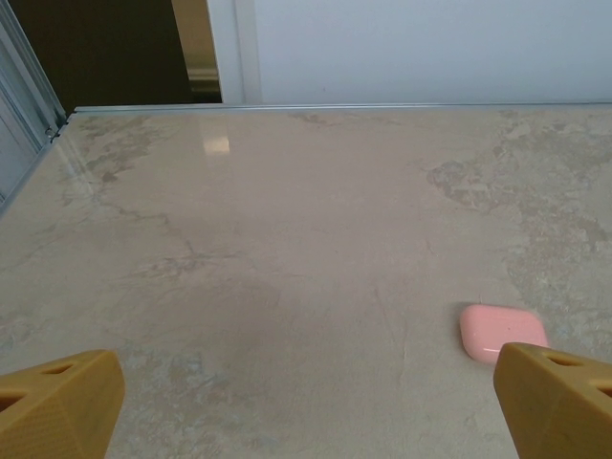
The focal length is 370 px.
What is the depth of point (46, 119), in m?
0.516
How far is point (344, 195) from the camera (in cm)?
40.1
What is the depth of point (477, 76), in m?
0.590
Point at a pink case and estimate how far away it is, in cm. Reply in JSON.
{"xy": [490, 327], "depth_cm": 27.4}
